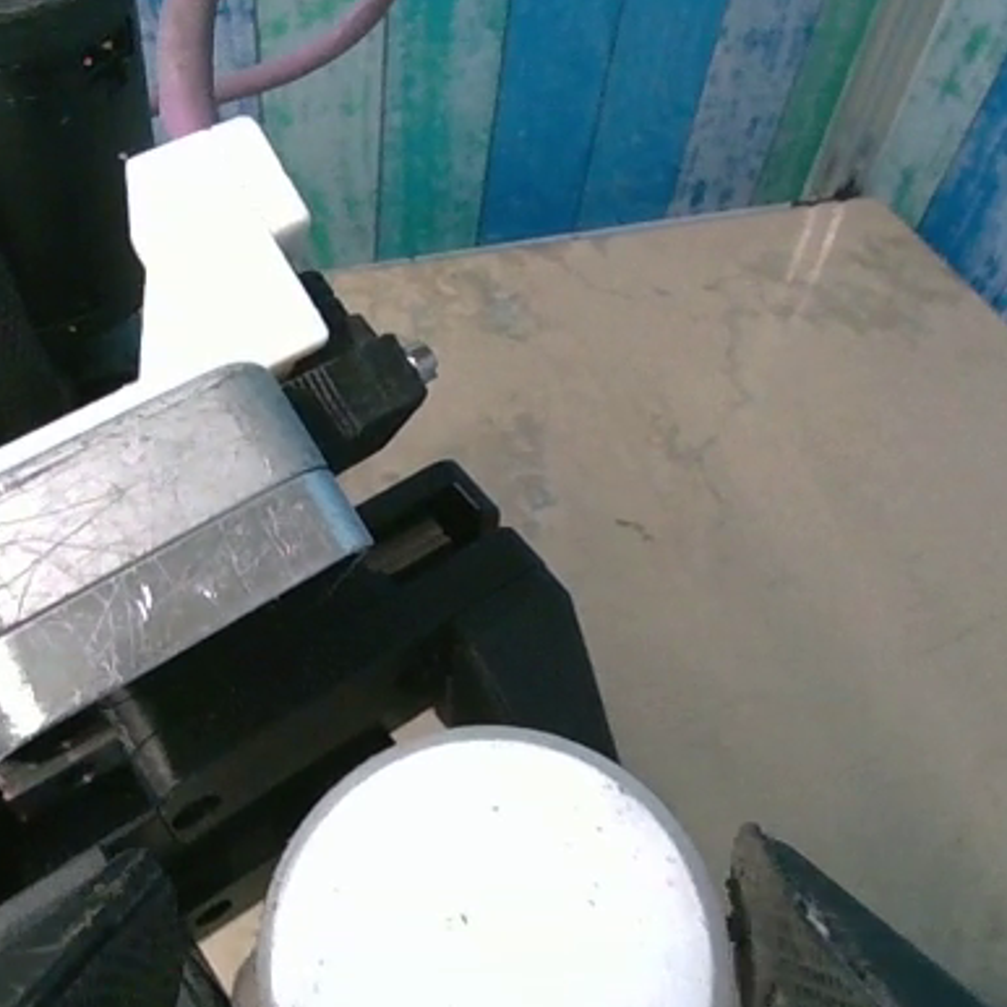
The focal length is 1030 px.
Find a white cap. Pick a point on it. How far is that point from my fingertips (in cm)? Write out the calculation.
Where the fingertips would meet: pixel (454, 898), depth ≈ 9.6 cm
White cap: pixel (494, 971), depth ≈ 8.0 cm
Forward = object depth − fingertip depth = 8.0 − 9.6 = -1.6 cm
Right of the fingertips ≈ 0.3 cm
Down from the fingertips ≈ 0.0 cm
Straight-line distance = √(forward² + right² + down²) = √((-1.6)² + 0.3² + 0.0²) = 1.6 cm
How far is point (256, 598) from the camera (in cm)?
9.6
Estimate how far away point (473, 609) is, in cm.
15.9
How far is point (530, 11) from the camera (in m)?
0.655
